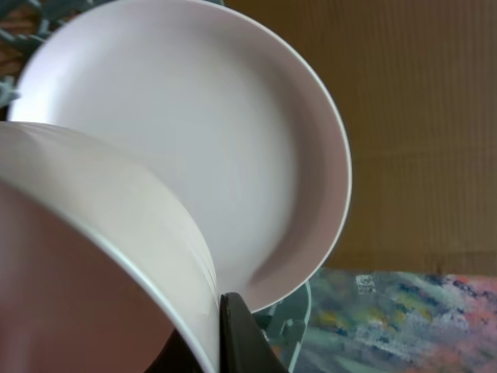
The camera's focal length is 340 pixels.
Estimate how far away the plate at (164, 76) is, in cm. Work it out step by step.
Real span: about 16.5 cm
Edges: (74, 20), (337, 237)
Span in the image = sqrt((337 - 74)^2 + (237 - 20)^2) = 341 px
Distance from the camera = focal length * real span / span in the image = 340 * 16.5 / 341 = 16.5 cm
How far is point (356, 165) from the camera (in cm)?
48.6
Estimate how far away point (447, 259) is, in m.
0.498
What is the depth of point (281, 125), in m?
0.177
